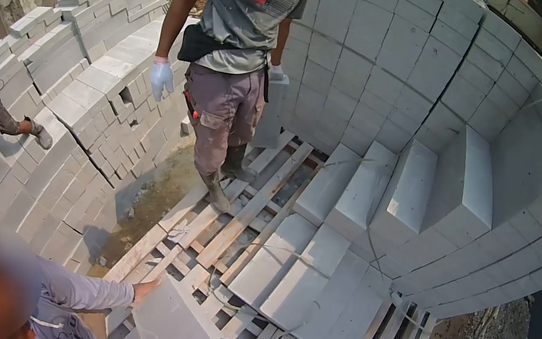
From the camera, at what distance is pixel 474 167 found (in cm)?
82.5

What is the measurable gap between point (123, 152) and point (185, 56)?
1.954m

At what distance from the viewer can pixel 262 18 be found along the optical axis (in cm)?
77.1

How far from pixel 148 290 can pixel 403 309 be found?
149.8 cm

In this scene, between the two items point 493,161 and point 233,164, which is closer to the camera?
point 493,161

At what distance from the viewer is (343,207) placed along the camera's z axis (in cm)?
121.7

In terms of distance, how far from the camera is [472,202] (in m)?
0.704

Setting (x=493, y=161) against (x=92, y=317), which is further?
(x=493, y=161)

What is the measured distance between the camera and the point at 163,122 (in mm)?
2736

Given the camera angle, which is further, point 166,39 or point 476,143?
point 476,143

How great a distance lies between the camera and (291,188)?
1813mm

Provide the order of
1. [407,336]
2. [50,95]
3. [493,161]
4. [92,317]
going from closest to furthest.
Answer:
[92,317], [493,161], [407,336], [50,95]

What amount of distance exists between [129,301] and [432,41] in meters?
1.653

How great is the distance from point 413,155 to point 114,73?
2.406 m

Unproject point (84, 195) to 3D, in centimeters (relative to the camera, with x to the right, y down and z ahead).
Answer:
(-181.3, 25.5, 189.1)

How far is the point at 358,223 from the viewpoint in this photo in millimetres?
1175

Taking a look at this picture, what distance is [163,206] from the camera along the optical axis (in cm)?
265.1

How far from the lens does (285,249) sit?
1.343 m

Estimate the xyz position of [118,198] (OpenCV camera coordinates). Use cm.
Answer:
(-175.7, 34.1, 245.2)

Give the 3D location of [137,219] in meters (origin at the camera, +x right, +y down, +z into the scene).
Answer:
(-1.579, 0.598, 2.583)

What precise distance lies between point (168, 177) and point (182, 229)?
1.720 metres

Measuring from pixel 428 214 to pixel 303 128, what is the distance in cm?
118.8

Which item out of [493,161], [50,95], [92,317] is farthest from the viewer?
[50,95]
